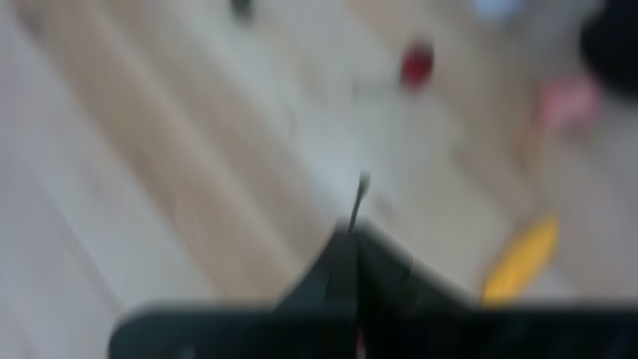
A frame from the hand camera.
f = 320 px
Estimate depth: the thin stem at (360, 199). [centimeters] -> 19.0cm
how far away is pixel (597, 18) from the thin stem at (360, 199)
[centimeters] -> 19.5cm
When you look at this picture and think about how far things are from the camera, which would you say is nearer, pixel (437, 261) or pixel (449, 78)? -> Pixel (437, 261)
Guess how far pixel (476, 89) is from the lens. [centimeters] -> 21.0cm
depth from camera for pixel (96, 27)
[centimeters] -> 20.9cm
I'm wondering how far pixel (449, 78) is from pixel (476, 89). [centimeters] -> 1.9cm
